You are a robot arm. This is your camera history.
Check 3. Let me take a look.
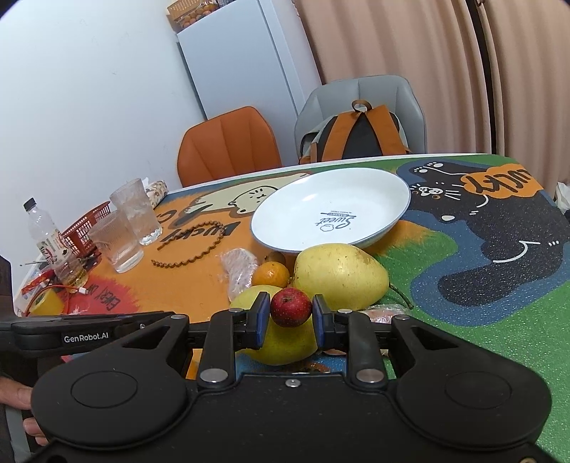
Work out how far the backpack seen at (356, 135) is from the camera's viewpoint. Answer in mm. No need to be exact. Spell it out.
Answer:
seven hundred fifty-two millimetres
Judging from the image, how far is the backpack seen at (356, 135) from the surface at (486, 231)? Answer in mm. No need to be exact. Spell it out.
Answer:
five hundred eighty-three millimetres
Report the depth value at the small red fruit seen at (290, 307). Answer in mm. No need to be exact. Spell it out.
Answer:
one hundred twenty-nine millimetres
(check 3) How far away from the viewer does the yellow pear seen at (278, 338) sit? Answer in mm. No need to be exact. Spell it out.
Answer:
one hundred seventy-three millimetres
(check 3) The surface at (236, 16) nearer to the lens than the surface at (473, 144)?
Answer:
yep
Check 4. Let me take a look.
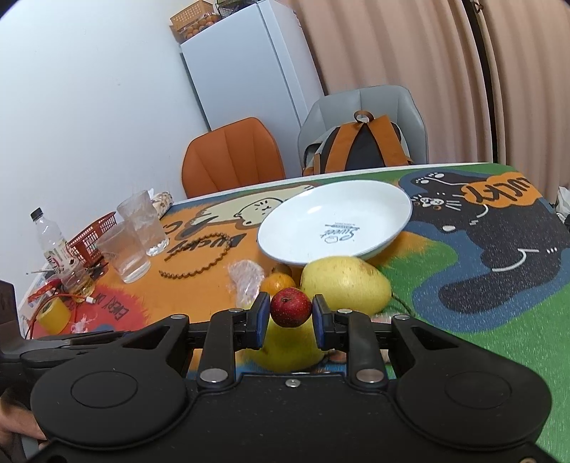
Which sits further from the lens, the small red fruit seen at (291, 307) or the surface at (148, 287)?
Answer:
the surface at (148, 287)
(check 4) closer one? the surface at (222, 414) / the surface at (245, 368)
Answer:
the surface at (222, 414)
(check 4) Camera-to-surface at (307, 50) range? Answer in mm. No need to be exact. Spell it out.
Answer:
one thousand two hundred forty-two millimetres
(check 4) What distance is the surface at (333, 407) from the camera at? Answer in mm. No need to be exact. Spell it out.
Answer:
forty-seven millimetres
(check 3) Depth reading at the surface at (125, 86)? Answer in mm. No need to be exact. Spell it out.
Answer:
eight hundred twenty-five millimetres
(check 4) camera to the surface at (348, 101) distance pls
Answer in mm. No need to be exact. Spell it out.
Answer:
eight hundred seventy-six millimetres
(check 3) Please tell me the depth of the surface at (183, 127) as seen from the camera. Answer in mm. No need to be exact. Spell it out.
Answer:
one thousand one hundred forty-five millimetres
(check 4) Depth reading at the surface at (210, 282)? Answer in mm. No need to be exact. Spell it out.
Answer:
three hundred sixty-four millimetres
